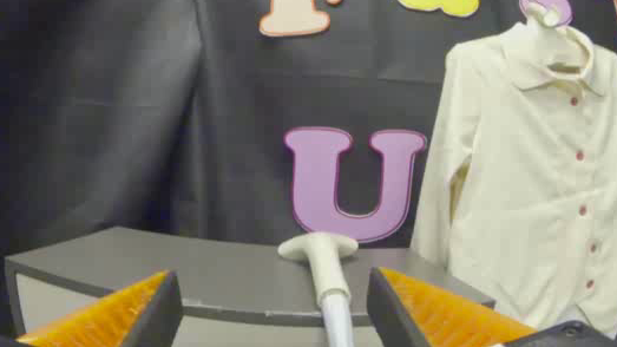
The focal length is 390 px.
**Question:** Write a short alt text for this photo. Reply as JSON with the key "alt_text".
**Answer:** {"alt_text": "A robot gripper facing a grey-topped surface with a white T-shaped handle, with a shirt hanging in front of a dark backdrop"}

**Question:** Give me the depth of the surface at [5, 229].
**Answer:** 0.456 meters

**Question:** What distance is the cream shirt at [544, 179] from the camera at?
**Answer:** 0.503 meters

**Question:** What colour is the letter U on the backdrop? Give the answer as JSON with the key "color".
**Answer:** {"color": "purple"}

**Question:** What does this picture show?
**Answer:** A gripper's two fingers point towards a white T-shaped handle at a grey-topped surface, with a buttoned shirt hanging on the right and cut-out letters on a black backdrop behind.

